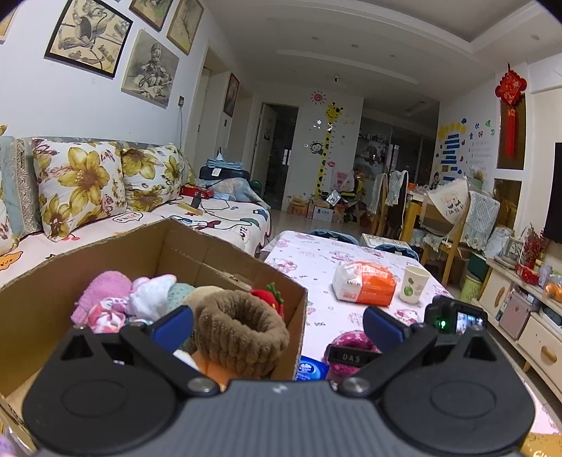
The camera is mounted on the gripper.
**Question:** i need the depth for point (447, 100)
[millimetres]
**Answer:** Maybe 2555 mm.

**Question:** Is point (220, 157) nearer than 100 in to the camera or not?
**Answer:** Yes

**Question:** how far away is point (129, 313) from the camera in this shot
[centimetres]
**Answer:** I'd estimate 16.7 cm.

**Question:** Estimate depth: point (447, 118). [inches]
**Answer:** Maybe 101.0 in.

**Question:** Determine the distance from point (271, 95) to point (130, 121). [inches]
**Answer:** About 124.4 in.

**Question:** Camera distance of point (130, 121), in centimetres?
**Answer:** 129.0 cm from the camera.

